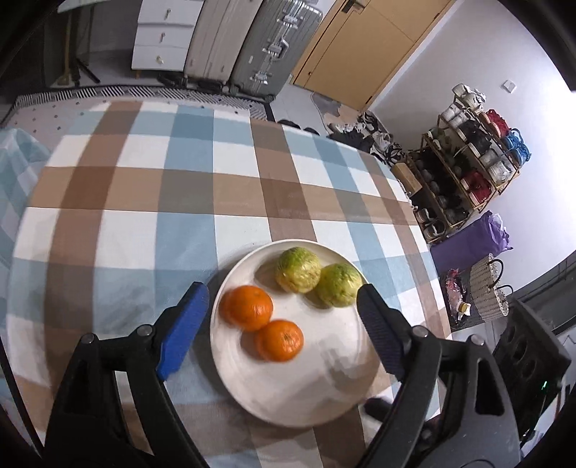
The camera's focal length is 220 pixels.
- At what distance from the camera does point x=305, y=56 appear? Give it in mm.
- Approximately 1489 millimeters.
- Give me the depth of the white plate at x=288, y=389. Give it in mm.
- Approximately 174 millimeters.
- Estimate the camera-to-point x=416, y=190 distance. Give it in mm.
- Approximately 1297 millimeters.
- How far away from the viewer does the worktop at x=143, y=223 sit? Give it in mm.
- Approximately 200 millimeters.
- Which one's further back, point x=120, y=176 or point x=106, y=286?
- Point x=120, y=176.
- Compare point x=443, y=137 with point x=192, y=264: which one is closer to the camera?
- Point x=192, y=264.
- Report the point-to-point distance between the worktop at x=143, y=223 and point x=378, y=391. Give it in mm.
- Approximately 345 millimeters.
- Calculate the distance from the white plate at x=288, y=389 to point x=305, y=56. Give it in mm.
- Approximately 2092 millimeters.
